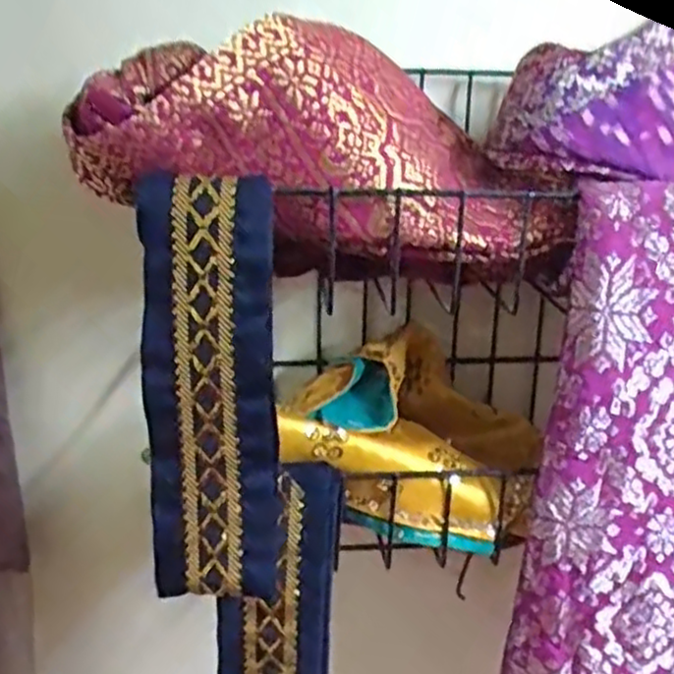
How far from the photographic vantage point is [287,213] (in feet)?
1.00

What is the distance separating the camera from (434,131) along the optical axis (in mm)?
335

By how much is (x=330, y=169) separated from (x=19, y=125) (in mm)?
243

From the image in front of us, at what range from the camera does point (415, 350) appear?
0.42 m

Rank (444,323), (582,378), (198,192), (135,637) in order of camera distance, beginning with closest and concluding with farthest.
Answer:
(198,192) → (582,378) → (444,323) → (135,637)

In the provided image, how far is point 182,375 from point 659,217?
0.20 m

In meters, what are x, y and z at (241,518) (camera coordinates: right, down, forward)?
(-0.039, 0.074, 0.301)

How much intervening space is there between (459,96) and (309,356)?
16.4 cm

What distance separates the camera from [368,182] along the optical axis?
30.4 centimetres

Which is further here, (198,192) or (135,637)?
(135,637)

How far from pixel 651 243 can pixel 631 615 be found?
0.569ft

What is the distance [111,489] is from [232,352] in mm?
213

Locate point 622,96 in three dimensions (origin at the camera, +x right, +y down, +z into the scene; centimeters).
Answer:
(11.9, -10.0, 30.7)

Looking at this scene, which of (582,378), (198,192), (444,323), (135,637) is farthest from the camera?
(135,637)

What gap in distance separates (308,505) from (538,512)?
105 millimetres

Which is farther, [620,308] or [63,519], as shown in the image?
[63,519]

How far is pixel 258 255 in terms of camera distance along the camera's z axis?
0.28 metres

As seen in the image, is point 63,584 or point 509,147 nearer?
point 509,147

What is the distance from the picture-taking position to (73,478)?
0.44m

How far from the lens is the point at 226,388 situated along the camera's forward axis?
28.6 centimetres

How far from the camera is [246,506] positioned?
0.30 meters

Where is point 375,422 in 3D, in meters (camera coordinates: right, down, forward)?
(0.019, 0.042, 0.361)

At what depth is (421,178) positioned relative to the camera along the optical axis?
1.025ft
